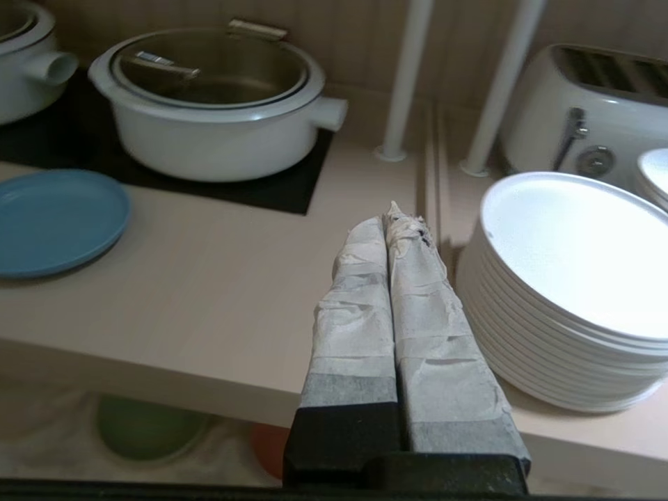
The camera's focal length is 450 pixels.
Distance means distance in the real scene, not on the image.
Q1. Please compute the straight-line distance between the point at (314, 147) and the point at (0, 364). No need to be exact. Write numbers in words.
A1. Four hundred sixty-eight millimetres.

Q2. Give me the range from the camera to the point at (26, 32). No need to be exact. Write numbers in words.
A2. Six hundred sixty-three millimetres.

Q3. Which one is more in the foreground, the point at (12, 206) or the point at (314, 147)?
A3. The point at (12, 206).

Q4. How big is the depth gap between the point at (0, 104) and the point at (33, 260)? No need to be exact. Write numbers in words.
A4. One hundred eighty-two millimetres.

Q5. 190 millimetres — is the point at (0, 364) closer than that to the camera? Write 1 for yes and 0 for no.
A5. 0

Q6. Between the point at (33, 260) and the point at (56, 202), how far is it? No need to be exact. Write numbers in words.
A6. Ninety-seven millimetres.

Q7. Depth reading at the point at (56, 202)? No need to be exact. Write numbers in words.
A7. Five hundred forty-two millimetres.

